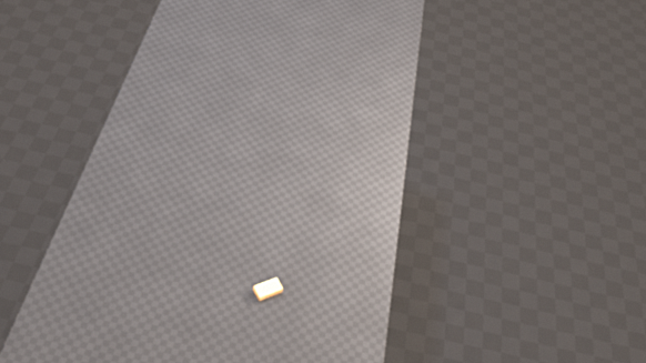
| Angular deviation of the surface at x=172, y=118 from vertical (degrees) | 90 |
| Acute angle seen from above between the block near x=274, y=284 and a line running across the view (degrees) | 28 |
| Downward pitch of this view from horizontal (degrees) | 51 |
